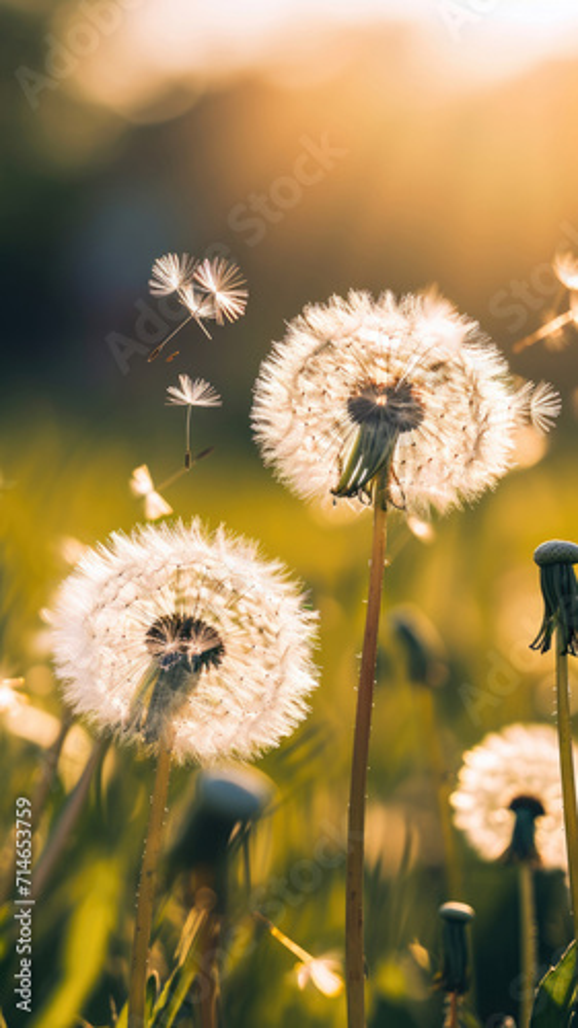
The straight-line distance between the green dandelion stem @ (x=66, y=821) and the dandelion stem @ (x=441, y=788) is 0.090 m.
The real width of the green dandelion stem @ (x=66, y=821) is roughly 0.004 m.
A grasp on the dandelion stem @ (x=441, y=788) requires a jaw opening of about 0.004 m.
